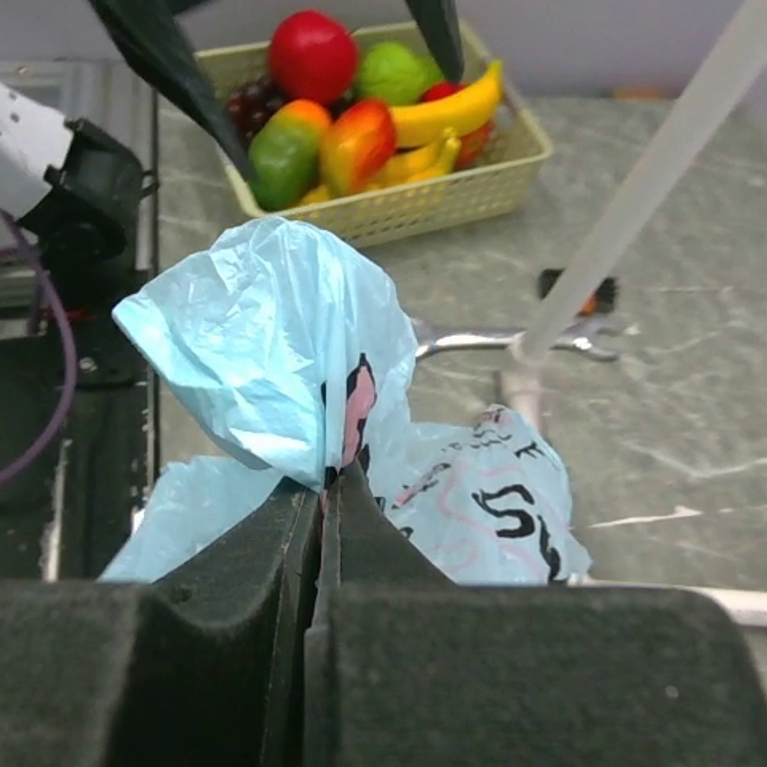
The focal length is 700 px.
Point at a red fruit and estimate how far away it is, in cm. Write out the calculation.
Pixel: (310, 51)
Endpoints: (272, 38), (352, 78)
Apparent span = √((352 - 272)² + (78 - 38)²) = 89 px
Actual span ≈ 7.9 cm
Depth = focal length × actual span / apparent span = 700 × 7.9 / 89 = 62.1 cm
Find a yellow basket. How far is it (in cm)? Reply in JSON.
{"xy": [390, 214], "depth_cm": 61.9}
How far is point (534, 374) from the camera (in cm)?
57.4
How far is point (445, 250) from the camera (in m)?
0.672
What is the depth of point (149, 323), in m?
0.127
